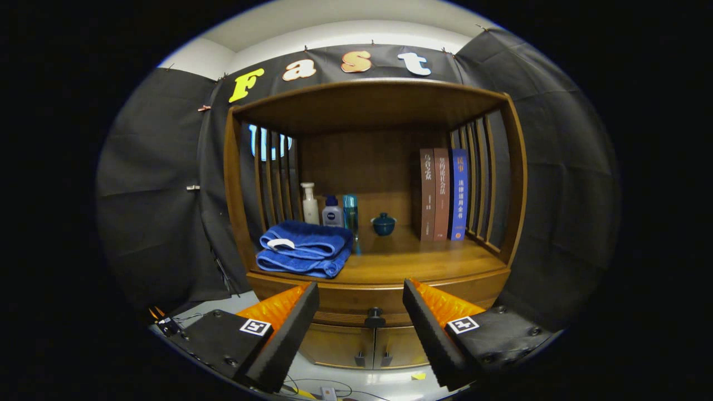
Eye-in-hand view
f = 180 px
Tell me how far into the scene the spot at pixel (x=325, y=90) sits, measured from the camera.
9.6in
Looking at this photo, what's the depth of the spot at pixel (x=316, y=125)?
17.9in
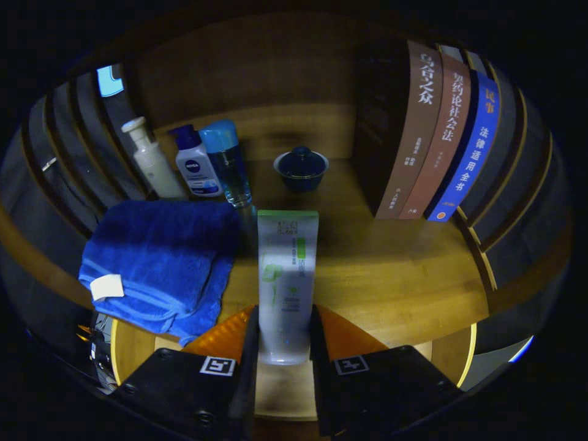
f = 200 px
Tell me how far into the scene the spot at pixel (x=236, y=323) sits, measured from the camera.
4.0in
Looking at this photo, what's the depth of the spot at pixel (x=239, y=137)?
13.7in
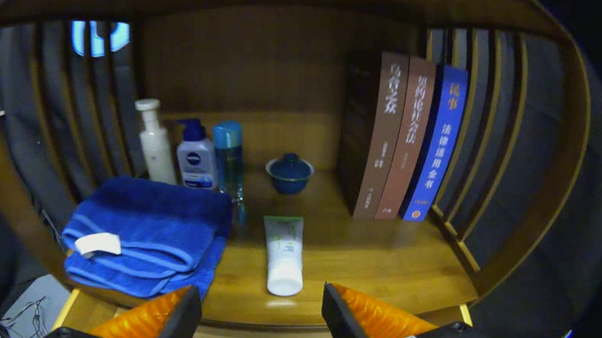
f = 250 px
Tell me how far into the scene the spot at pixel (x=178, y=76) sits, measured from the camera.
16.6in
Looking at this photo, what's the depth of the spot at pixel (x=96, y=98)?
11.2in
